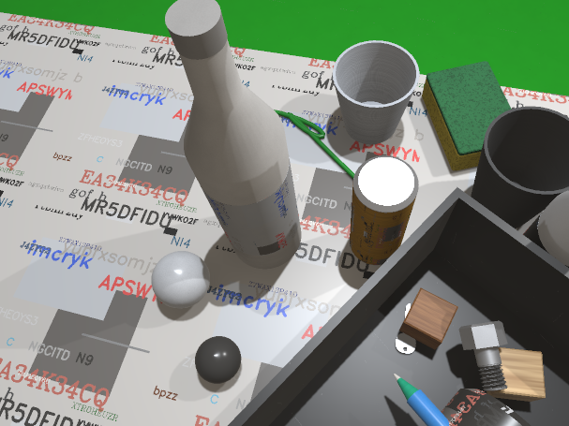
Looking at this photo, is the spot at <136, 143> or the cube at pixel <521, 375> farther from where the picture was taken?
The spot at <136, 143>
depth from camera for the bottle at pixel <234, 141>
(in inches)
Roughly 12.9 inches
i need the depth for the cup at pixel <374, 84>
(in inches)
Roughly 22.4 inches
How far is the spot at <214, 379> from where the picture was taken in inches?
Roughly 17.4 inches
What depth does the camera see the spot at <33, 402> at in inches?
Roughly 18.9 inches
